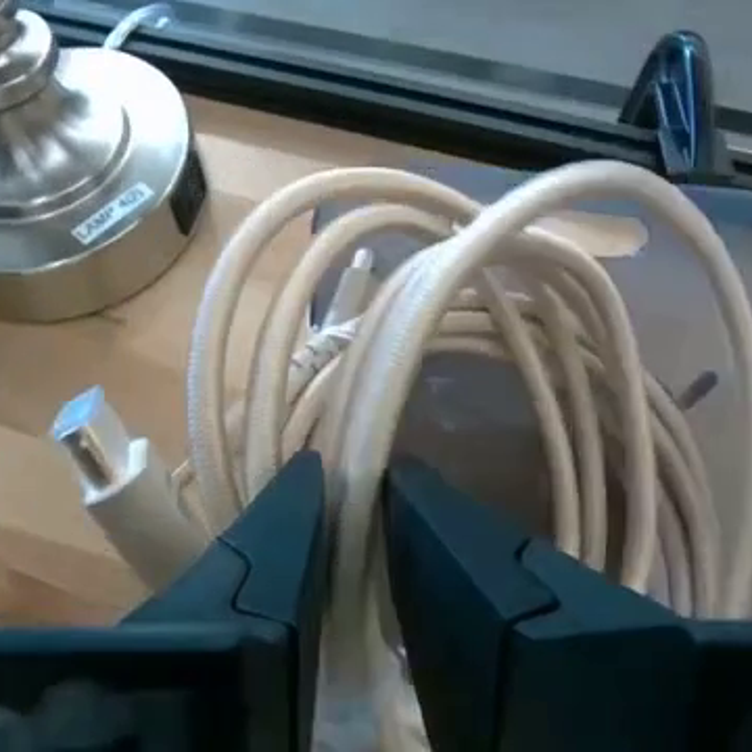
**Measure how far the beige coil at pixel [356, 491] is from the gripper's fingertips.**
~1.2 cm

